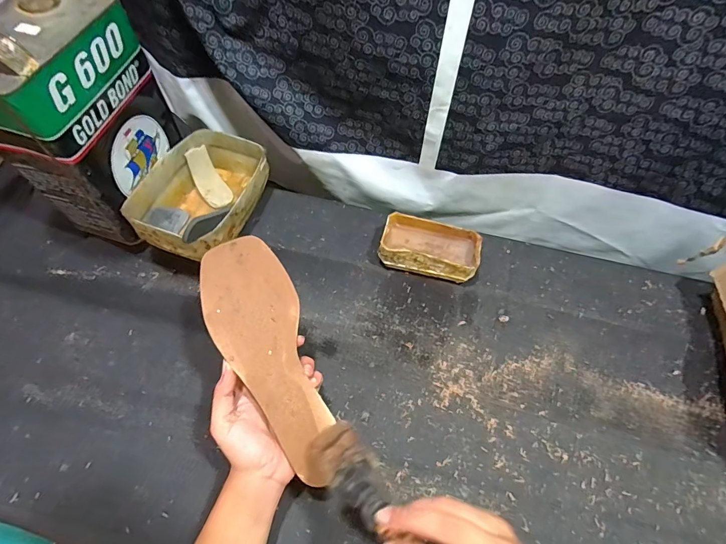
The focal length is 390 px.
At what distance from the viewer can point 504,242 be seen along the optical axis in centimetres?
54.9

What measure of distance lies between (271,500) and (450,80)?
0.556 meters

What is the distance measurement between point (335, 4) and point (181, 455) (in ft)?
1.847

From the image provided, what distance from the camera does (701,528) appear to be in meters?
0.378

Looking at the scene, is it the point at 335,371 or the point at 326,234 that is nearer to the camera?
the point at 335,371

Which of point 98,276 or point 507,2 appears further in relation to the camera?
point 98,276

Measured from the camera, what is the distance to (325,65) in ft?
1.918

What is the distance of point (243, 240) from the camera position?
0.385 m

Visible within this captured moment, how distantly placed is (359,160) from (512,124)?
0.847 feet

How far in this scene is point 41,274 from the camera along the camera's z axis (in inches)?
20.41

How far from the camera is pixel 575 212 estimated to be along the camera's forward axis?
0.742 metres

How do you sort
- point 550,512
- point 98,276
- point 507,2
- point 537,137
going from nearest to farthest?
point 550,512 → point 507,2 → point 98,276 → point 537,137

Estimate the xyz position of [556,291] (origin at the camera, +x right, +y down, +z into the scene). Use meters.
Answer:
(0.256, 0.026, 0.513)

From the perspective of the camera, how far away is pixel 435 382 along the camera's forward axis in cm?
45.6

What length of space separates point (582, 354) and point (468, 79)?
40.1 cm

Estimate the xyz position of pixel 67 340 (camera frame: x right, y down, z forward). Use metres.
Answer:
(-0.342, 0.080, 0.451)

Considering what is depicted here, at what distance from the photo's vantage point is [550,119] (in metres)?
0.591

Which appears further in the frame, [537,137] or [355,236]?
[537,137]

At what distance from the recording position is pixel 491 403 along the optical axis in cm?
43.6

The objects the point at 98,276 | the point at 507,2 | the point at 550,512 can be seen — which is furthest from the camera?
the point at 98,276

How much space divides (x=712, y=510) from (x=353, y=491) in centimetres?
37.7

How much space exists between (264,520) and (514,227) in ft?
2.249

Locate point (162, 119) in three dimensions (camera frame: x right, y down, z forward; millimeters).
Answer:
(-259, -197, 503)
